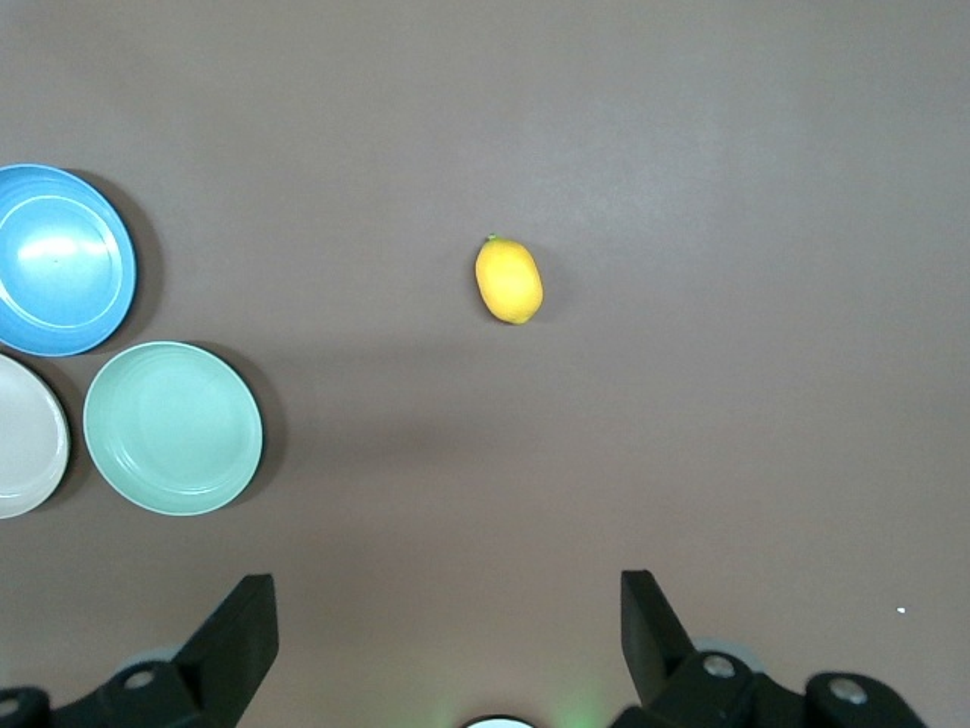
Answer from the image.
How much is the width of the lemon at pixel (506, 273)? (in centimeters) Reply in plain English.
In reality, the lemon at pixel (506, 273) is 6.0 centimeters wide.
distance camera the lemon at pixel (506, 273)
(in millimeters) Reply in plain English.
The lemon at pixel (506, 273) sits 557 millimeters from the camera.
